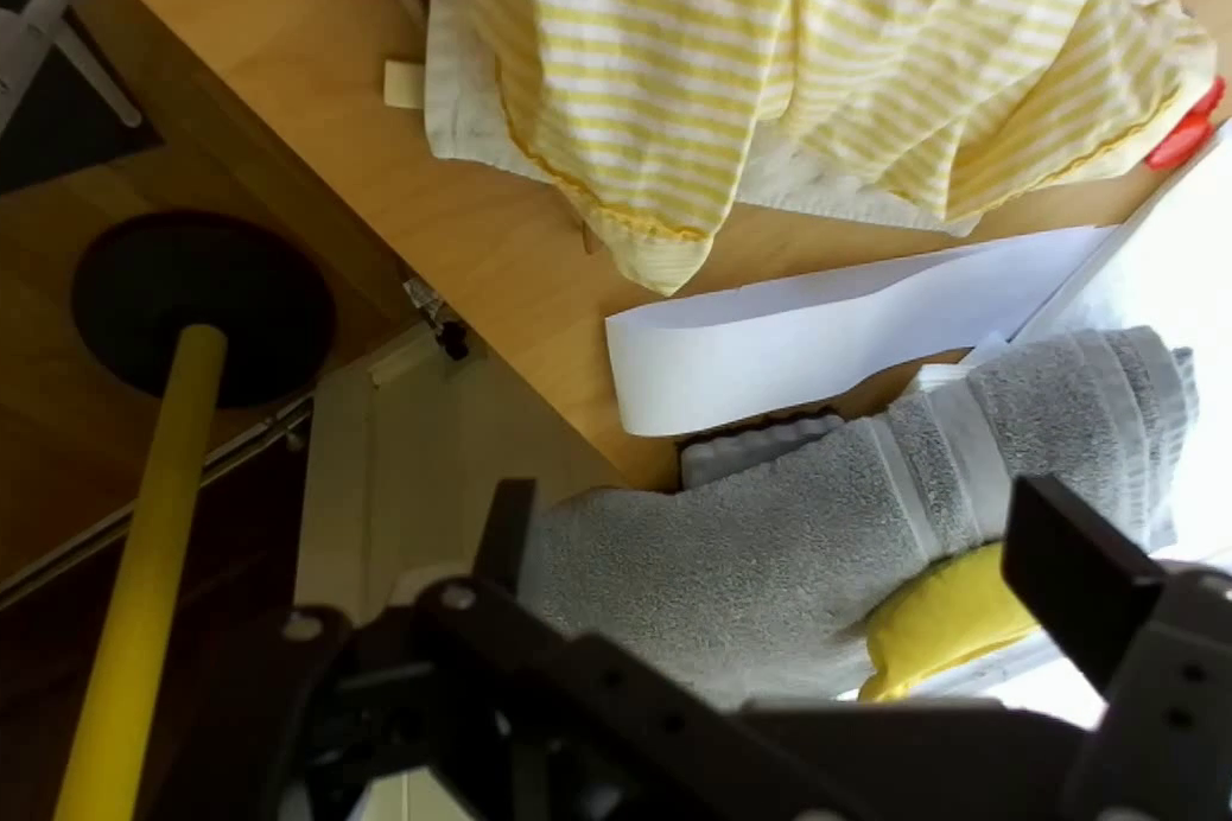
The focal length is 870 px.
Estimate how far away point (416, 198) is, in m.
0.399
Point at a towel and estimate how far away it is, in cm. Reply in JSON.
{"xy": [670, 84], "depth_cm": 28.0}
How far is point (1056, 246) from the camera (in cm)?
49.2
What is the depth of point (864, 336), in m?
0.486
